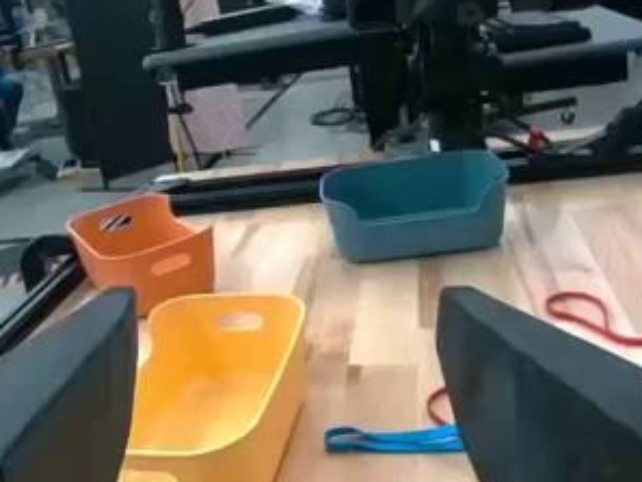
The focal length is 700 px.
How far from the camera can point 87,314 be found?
0.300 feet

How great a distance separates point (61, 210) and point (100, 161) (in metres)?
0.365

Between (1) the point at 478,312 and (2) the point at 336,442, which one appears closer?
(1) the point at 478,312

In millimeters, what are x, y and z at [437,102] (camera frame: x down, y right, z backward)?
(-139, 114, -715)

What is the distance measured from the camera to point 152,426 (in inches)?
16.35

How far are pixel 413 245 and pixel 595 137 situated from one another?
0.260 meters

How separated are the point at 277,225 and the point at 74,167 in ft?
13.548

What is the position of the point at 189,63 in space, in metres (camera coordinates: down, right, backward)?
(-0.290, -0.217, -1.113)

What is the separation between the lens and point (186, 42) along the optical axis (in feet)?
3.931

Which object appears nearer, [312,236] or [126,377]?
[126,377]

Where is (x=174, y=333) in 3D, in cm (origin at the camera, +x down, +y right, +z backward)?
(6.0, -9.6, -44.9)

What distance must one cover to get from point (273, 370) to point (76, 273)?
0.942 feet

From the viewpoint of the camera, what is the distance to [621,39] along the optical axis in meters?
1.032

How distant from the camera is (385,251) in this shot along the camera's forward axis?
23.62 inches

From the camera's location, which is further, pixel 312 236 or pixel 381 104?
pixel 381 104

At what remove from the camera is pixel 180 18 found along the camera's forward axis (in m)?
1.162

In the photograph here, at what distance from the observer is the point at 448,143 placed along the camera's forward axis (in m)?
0.733

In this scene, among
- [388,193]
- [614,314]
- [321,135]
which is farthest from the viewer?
[321,135]

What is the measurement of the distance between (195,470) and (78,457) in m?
0.246

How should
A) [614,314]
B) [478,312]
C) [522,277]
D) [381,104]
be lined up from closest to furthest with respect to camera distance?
[478,312] < [614,314] < [522,277] < [381,104]

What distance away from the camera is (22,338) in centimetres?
55.8

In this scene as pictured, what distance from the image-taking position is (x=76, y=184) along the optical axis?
4.218 m

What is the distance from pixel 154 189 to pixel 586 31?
2.181 ft
